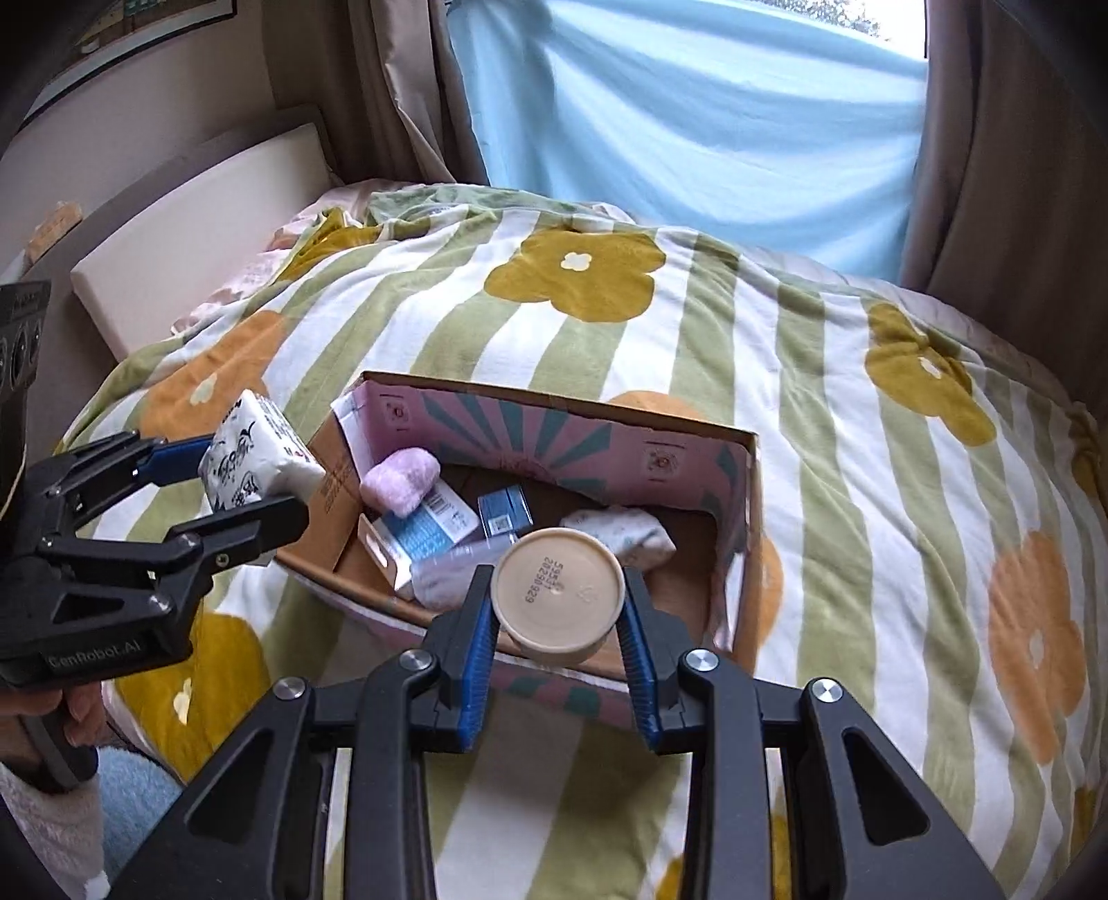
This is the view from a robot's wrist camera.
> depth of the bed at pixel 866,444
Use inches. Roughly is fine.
15 inches
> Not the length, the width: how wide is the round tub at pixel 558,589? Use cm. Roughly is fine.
3 centimetres
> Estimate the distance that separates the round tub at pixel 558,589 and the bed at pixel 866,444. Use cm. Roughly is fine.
44 centimetres
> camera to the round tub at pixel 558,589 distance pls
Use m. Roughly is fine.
0.10 metres
